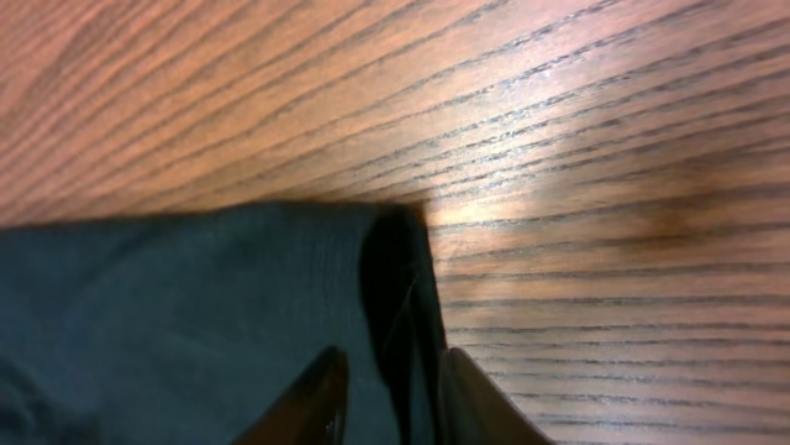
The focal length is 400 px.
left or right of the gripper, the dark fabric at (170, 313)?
left
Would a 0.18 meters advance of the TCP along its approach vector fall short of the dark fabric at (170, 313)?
no
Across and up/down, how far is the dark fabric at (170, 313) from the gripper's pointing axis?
left 0.110 meters, down 0.052 meters
